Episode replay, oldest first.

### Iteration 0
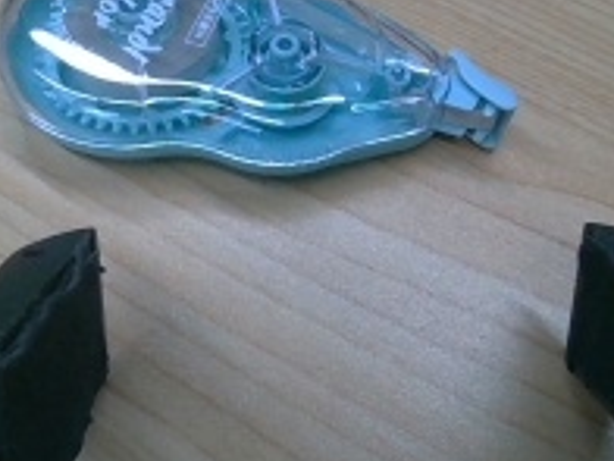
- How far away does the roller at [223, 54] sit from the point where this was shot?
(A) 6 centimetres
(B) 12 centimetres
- (B)
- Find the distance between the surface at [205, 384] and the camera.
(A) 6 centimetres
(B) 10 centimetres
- (B)
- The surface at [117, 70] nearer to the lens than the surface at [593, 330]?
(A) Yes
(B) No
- (B)

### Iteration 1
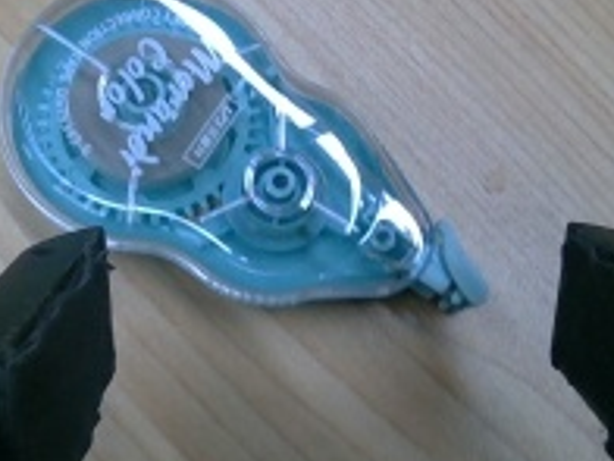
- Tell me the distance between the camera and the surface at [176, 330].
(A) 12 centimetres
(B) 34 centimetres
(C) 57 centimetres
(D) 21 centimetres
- (A)
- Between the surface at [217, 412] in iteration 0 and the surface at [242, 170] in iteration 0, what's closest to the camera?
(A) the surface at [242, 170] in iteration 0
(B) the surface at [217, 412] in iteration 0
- (B)
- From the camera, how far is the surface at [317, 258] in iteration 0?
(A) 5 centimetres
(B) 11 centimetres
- (B)
